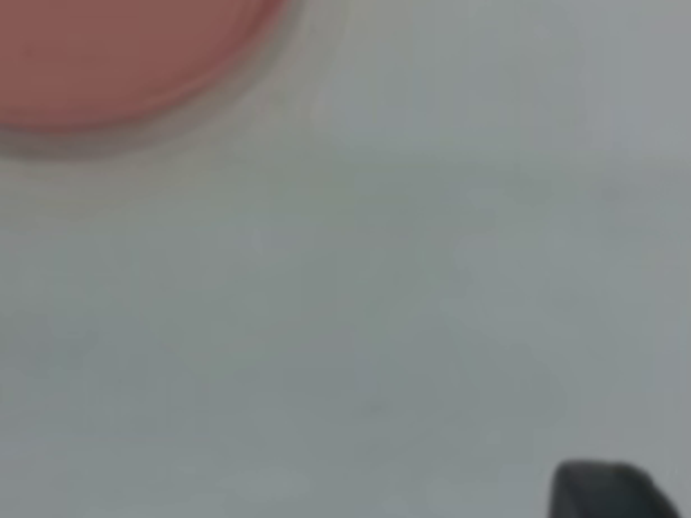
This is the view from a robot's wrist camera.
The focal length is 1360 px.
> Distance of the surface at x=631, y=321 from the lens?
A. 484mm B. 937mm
A. 484mm
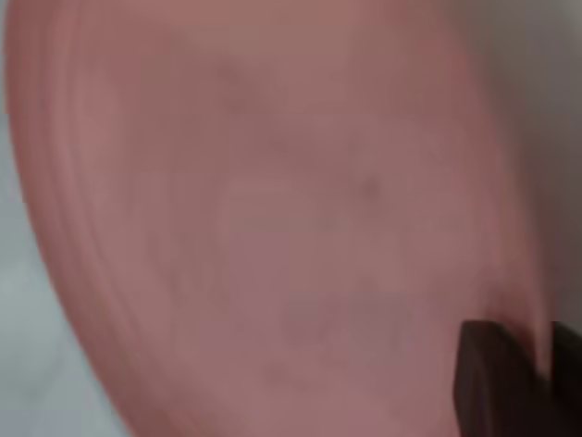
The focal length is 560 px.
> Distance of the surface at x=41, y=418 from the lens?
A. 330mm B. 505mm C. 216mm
A. 330mm
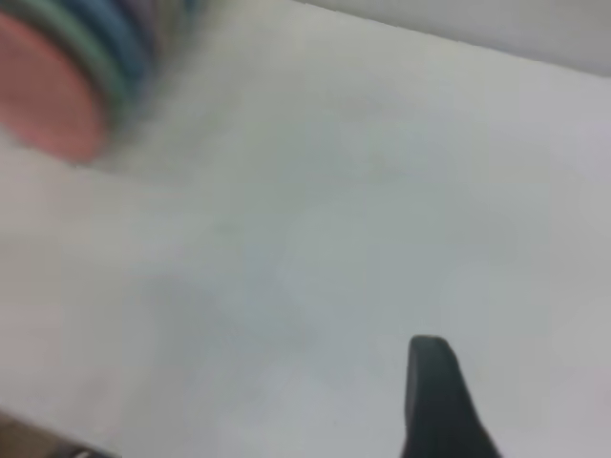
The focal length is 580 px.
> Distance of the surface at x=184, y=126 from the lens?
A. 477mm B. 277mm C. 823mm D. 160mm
A. 477mm
